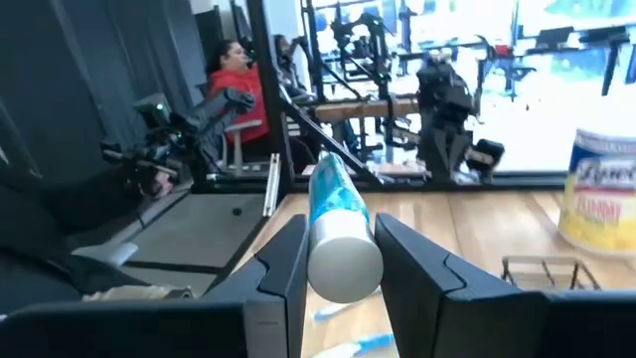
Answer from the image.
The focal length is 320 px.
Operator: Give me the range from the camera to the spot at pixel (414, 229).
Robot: Approximately 60 cm.
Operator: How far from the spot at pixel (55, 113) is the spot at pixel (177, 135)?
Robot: 205 cm
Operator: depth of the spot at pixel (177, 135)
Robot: The camera is 73 cm from the spot at pixel (177, 135).
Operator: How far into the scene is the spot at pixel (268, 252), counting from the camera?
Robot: Its depth is about 8 cm.
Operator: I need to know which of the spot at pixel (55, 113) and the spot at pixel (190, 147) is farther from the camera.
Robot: My answer is the spot at pixel (55, 113).
